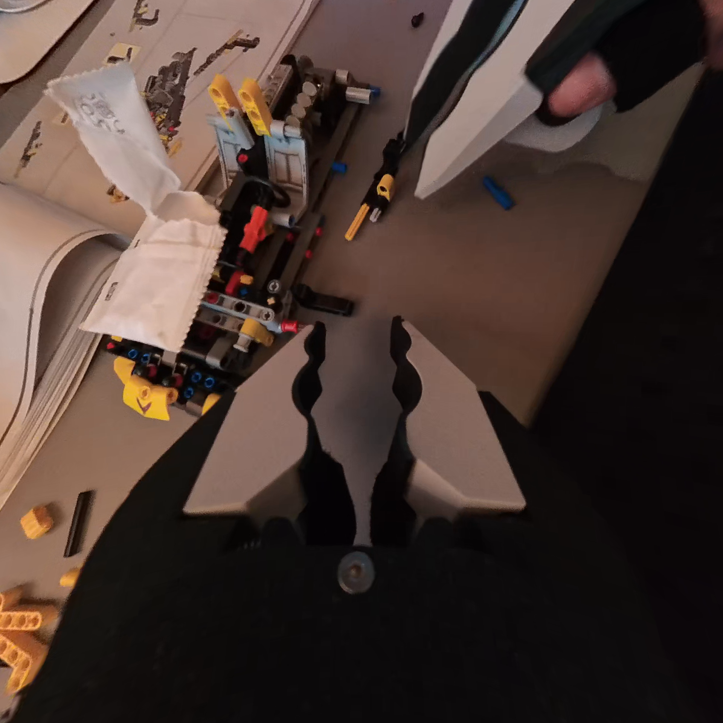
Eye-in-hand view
<question>Estimate depth: the crumpled white paper bag located at (148, 250). (in cm) No need to be exact. Just the number.</question>
<answer>15</answer>
<question>Estimate depth: the open instruction booklet located at (47, 273). (in cm) No need to be exact. Just the number.</question>
<answer>16</answer>
<question>Estimate depth: point (650, 374). (in cm) No need to be exact. Just the number.</question>
<answer>12</answer>
<question>Estimate depth: the long dark lego chassis located at (273, 219). (in cm) No need to be exact. Just the number.</question>
<answer>17</answer>
<question>Estimate depth: point (223, 530). (in cm) No need to be exact. Just the number.</question>
<answer>6</answer>
<question>Estimate depth: point (385, 247). (in cm) No need to be exact. Just the number.</question>
<answer>18</answer>
<question>the camera and point (553, 175) more than 24 cm apart?</question>
<answer>No</answer>
<question>Need depth of point (610, 490) from the camera. (in cm) No need to be exact. Just the number.</question>
<answer>12</answer>
